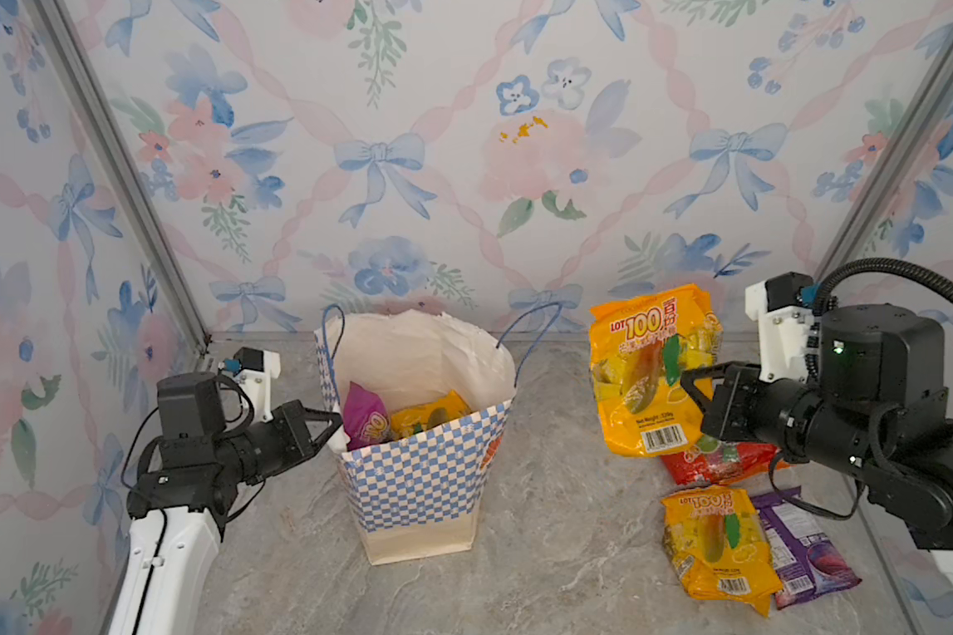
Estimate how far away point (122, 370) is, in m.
1.007
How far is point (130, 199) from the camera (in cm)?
99.0
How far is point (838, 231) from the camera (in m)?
1.074
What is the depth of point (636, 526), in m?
0.974
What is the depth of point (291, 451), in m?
0.688
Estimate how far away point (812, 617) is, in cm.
88.7
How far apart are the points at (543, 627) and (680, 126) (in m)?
0.772
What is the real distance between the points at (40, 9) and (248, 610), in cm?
83.1
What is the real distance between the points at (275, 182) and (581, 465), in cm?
69.1
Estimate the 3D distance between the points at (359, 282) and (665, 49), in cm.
62.9
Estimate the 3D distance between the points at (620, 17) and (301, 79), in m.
0.453
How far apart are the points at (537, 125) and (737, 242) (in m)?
0.435
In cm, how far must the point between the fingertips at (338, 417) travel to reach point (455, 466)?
16.3
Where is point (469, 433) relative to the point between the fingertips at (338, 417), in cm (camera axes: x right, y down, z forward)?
16.5, 2.0, 0.5
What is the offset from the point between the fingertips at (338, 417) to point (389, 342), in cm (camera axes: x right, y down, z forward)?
4.6, -11.0, 15.5
